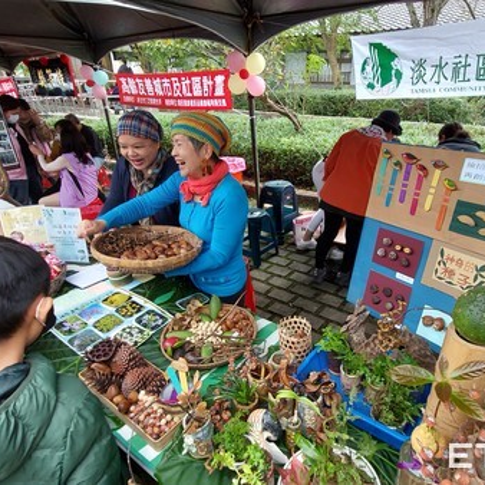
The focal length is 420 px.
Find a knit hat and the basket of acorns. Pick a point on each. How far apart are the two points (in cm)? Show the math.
Knit hat: pixel (203, 129), depth ≈ 137.6 cm
Basket of acorns: pixel (147, 248), depth ≈ 139.9 cm
Offset in the image plane ≈ 43.6 cm
Depth offset = 139.9 − 137.6 = 2.3 cm
Straight-line distance = √(offset in the image plane² + depth offset²) = √(43.6² + 2.3²) = 43.7 cm
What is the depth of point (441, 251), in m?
1.205
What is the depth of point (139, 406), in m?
1.052
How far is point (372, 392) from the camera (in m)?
0.982
